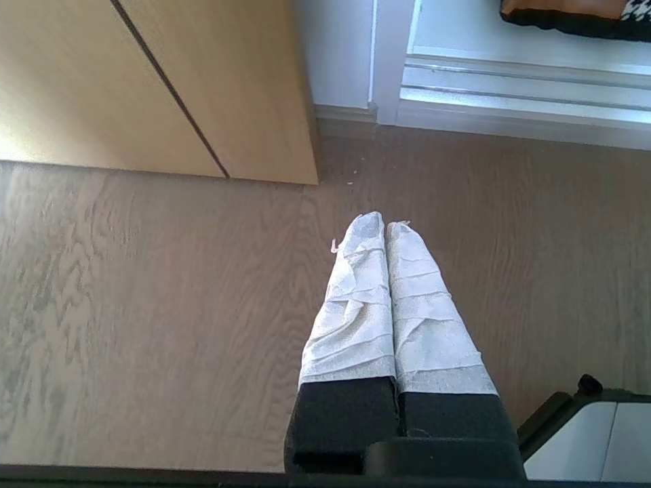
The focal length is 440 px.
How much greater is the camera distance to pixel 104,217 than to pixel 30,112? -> 7 in
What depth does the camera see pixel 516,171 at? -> 32 in
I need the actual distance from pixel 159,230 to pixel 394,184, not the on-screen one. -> 17 in
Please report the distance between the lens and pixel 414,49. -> 31 in
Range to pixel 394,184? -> 32 in
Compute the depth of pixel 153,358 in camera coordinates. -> 29 in
